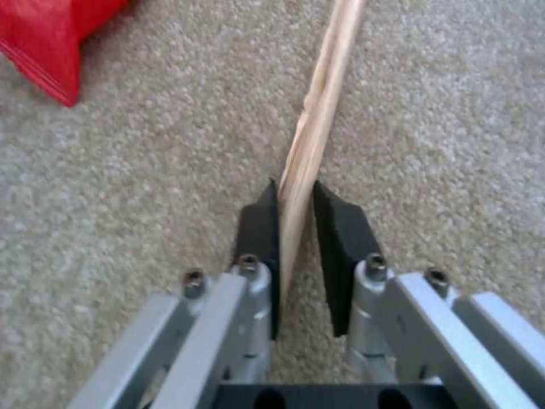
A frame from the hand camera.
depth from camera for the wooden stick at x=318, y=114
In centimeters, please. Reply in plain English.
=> Seen from the camera, the wooden stick at x=318, y=114 lies at a depth of 14 centimeters.
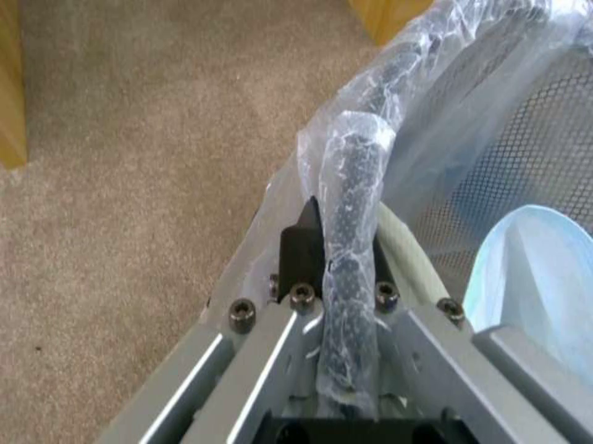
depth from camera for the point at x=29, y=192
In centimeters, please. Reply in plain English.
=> Seen from the camera, the point at x=29, y=192 lies at a depth of 39 centimeters.
